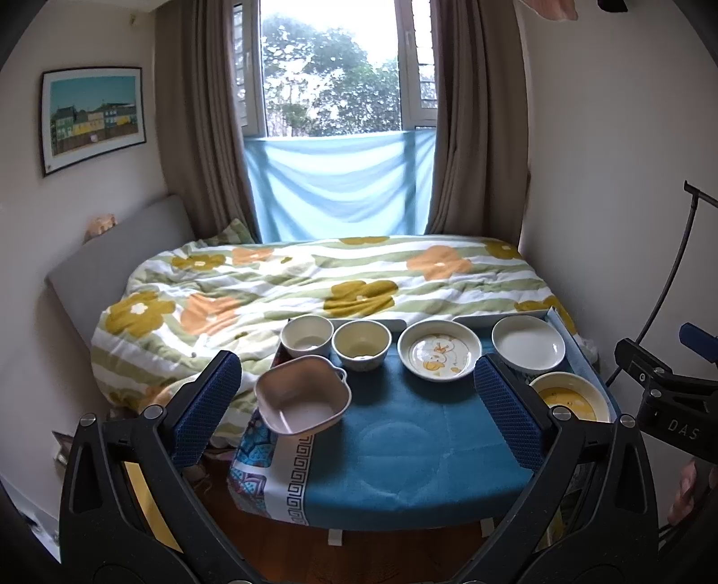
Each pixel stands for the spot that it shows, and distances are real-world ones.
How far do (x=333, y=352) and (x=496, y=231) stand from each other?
4.094 ft

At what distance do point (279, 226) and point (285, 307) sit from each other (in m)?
0.842

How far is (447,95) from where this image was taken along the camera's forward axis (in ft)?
3.564

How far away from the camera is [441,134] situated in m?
1.177

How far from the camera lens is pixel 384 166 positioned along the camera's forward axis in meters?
1.434

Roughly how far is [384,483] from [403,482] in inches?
1.01

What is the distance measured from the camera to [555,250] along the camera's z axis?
3.245 feet

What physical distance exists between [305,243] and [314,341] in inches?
33.33

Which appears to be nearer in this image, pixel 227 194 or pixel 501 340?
pixel 501 340

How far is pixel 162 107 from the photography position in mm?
1030

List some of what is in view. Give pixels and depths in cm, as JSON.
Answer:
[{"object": "duck-print plate", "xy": [439, 349], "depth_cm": 50.5}, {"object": "white bowl", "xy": [307, 337], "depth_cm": 53.7}, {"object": "cream bowl", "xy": [362, 343], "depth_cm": 51.0}, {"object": "yellow duck plate", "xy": [570, 395], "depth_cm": 34.8}, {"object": "blue cloth", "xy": [404, 454], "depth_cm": 32.9}, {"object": "plain white plate", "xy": [527, 343], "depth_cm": 48.6}]

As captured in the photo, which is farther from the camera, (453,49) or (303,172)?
(303,172)

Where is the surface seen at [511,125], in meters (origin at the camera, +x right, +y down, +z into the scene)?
(0.764, -0.761, 1.072)

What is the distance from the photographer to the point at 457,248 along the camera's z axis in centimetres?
118.9

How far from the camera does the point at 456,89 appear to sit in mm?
1051

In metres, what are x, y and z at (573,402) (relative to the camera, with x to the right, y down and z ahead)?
(0.375, 0.222, 0.334)

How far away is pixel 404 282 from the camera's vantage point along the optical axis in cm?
102.3

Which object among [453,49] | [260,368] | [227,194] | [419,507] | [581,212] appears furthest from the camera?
[227,194]
